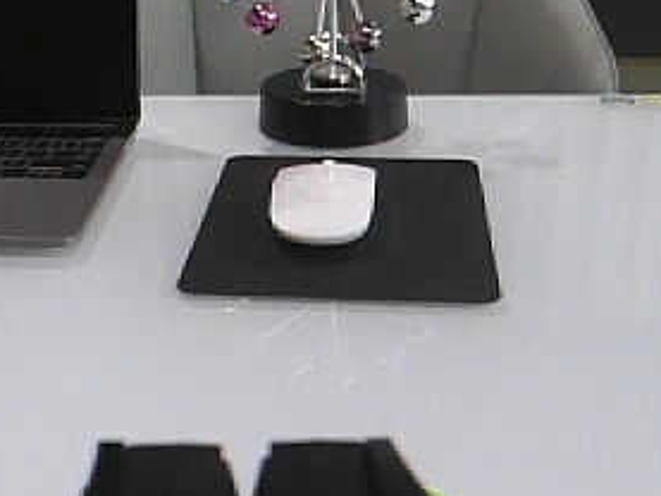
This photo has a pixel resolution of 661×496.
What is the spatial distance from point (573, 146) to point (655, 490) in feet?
1.273

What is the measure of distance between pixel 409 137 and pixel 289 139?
0.083 metres

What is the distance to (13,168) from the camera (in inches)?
28.81

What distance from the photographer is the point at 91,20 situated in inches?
31.62

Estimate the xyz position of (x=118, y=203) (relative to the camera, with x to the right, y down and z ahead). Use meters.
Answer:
(-0.129, -0.027, 0.704)

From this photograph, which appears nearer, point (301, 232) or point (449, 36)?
point (301, 232)

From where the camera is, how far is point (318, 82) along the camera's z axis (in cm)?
82.0

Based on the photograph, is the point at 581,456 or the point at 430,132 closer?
the point at 581,456

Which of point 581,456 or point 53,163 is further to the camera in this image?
point 53,163

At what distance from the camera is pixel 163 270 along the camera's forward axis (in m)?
0.618

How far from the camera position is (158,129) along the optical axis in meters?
0.833

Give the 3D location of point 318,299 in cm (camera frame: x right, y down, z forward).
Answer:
(-0.6, 2.6, 58.8)

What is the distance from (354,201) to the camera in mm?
648

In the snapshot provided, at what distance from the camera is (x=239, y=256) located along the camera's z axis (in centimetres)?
63.3

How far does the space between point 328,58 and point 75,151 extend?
18.7 centimetres

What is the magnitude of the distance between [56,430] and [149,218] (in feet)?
0.745

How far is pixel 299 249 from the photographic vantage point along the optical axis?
0.641 m

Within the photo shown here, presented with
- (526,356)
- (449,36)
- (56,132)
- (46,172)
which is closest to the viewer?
(526,356)

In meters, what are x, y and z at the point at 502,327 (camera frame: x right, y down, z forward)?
(0.080, 0.037, 0.565)

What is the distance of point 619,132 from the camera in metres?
0.830

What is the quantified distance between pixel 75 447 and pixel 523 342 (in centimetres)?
21.2

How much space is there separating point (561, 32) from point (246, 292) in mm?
479

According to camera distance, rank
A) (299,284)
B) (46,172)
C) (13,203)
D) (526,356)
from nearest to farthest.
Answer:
(526,356)
(299,284)
(13,203)
(46,172)
